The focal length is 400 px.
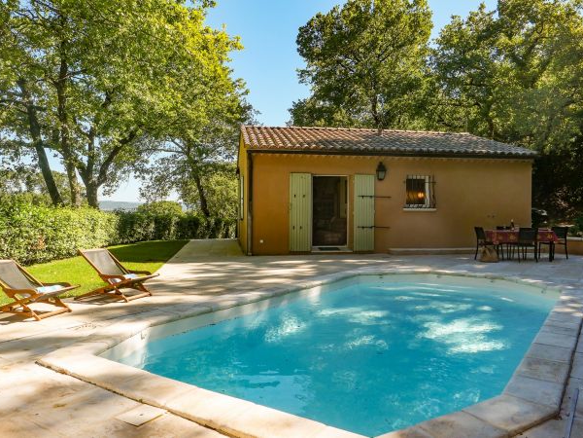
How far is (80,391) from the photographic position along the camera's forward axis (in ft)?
9.78

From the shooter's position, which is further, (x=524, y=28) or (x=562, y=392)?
(x=524, y=28)

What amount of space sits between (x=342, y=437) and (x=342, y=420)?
124 cm

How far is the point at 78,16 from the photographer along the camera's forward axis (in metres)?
9.93

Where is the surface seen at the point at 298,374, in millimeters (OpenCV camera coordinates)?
(83, 1749, 4480)

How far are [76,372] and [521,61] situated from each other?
24296 millimetres

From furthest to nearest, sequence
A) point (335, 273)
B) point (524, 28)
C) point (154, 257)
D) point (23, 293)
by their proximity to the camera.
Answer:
point (524, 28) → point (154, 257) → point (335, 273) → point (23, 293)

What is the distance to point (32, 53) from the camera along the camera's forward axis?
16.4m

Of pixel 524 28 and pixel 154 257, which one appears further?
pixel 524 28

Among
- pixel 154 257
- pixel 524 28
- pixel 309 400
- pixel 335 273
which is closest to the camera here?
pixel 309 400

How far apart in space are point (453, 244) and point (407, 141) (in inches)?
151

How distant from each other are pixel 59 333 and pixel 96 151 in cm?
1951

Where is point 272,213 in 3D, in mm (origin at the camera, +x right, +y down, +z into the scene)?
(-561, -158, 11803)

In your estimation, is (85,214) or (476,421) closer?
(476,421)

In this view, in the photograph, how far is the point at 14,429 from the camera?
2443 millimetres

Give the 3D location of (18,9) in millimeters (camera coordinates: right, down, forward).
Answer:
(-6991, -5373, 10258)

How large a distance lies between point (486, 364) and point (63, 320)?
16.9ft

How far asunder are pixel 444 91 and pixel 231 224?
13924 mm

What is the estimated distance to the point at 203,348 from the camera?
197 inches

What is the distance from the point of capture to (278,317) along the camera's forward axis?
6229 millimetres

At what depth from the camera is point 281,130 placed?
14489mm

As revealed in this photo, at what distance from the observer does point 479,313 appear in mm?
6683

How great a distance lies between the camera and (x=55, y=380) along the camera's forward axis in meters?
3.19
